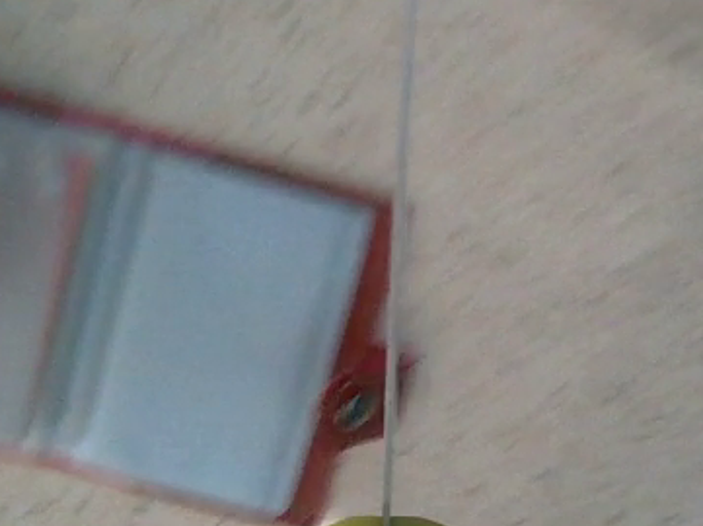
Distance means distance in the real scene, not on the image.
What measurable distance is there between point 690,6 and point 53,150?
0.184 metres

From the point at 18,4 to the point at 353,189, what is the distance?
10.5cm

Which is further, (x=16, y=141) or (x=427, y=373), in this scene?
(x=427, y=373)

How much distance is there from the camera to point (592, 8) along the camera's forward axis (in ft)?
0.710

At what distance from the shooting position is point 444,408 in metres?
0.232

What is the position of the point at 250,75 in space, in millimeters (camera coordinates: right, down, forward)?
(-28, -53, 217)

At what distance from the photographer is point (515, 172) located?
0.730 ft

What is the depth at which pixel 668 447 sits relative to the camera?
236 mm

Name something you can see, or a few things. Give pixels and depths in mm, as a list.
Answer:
- thin credit card (407, 92): 218 mm

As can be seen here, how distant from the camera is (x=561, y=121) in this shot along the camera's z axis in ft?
0.725

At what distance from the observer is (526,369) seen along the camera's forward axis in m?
0.231

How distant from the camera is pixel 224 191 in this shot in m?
0.219

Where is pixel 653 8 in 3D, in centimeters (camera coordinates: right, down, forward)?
(8.7, -7.3, 21.7)

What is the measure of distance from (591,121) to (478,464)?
0.358 feet

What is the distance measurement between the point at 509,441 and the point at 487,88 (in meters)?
0.107

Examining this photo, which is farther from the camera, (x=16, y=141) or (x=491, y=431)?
(x=491, y=431)

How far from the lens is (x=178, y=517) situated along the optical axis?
0.234 m
